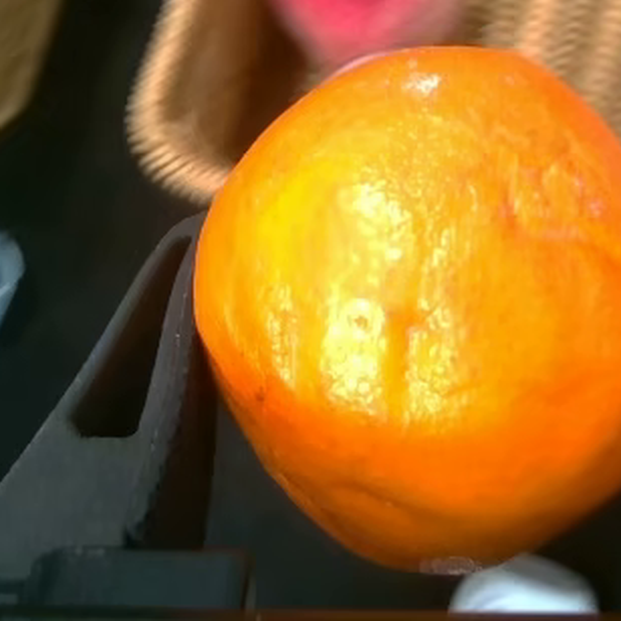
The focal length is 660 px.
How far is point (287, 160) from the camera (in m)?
0.09
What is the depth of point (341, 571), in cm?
24.8
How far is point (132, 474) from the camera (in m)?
0.07
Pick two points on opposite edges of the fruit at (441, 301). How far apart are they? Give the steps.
Physical size ~ 6.7 cm
Edge pixels: (299, 101), (589, 511)
Size in pixels = sqrt((589 - 299)**2 + (511 - 101)**2) = 502 px
